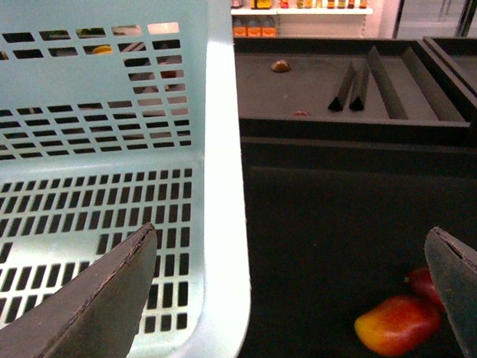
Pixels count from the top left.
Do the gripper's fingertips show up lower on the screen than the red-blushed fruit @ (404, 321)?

no

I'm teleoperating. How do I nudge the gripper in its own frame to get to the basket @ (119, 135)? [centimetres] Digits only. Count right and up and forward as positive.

[-16.9, -8.5, 25.4]

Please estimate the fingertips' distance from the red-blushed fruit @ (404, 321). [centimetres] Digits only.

42.6

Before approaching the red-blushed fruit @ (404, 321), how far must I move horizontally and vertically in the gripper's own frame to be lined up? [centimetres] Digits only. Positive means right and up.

[18.0, -33.2]

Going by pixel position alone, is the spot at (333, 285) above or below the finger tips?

below

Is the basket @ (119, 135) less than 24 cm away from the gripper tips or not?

no

